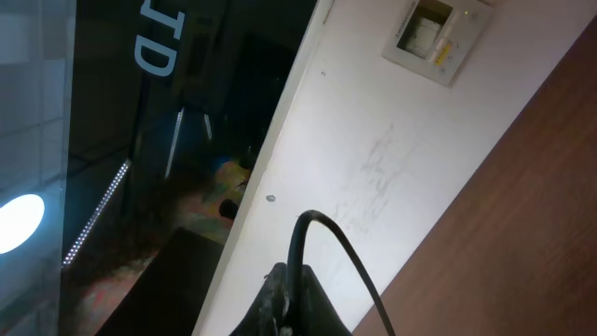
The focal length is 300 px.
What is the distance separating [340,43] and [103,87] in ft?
1.61

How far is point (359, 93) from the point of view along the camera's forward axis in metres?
0.53

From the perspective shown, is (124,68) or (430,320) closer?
(430,320)

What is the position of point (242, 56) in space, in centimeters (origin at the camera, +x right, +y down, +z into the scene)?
(-10.0, -20.6, 56.0)

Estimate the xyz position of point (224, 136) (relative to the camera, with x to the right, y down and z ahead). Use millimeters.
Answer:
(-151, -65, 639)

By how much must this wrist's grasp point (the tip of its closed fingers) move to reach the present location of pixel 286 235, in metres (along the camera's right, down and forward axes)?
(-0.020, 0.116, 0.578)

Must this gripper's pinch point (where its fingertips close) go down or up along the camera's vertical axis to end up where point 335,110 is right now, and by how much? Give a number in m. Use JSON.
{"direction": "up", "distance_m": 0.137}

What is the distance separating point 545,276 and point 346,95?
372 mm

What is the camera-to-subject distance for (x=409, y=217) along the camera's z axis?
619mm

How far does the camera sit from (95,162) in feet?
2.34

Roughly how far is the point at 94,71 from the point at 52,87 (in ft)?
0.26

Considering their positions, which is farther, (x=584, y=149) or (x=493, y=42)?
(x=493, y=42)

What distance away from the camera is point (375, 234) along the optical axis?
2.123 ft

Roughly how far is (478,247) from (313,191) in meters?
0.30

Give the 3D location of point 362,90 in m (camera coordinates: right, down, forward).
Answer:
(0.115, -0.133, 0.522)

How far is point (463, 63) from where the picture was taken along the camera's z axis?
0.48 meters

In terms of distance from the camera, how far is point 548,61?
0.47 meters

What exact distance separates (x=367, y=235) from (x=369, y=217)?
4.5 cm

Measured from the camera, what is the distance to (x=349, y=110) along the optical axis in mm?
541

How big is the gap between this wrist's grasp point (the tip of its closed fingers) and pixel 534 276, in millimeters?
412

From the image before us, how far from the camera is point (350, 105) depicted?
53.7 cm

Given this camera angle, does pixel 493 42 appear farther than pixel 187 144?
No

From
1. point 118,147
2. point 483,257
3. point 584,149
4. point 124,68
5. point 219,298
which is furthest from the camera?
point 219,298

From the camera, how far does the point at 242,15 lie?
1.730ft

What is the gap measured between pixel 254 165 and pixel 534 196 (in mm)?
488

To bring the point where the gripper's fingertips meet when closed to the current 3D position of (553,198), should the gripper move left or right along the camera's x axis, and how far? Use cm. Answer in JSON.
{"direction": "right", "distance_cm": 33.1}

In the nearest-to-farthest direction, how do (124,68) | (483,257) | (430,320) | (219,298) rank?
(483,257)
(430,320)
(124,68)
(219,298)
